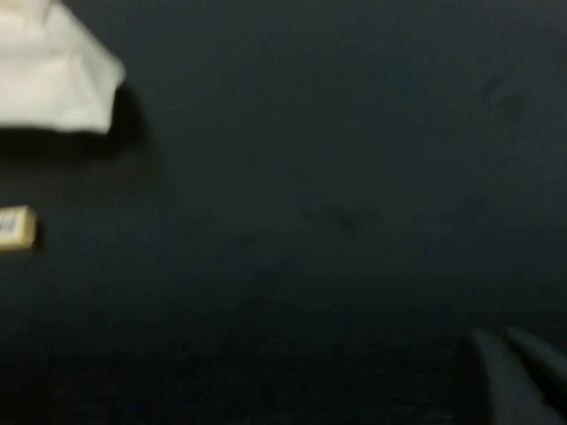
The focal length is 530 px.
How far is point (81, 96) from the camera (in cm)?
34.2
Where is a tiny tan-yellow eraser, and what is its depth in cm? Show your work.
Location: (19, 220)
Endpoints: (18, 206), (18, 250)
Apparent size = 250 - 206 = 44 px
Actual size ≈ 2.8 cm
Distance from the camera = focal length × actual size / apparent size = 530 × 2.8 / 44 = 33.7 cm
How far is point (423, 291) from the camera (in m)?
0.307
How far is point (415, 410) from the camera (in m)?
0.281
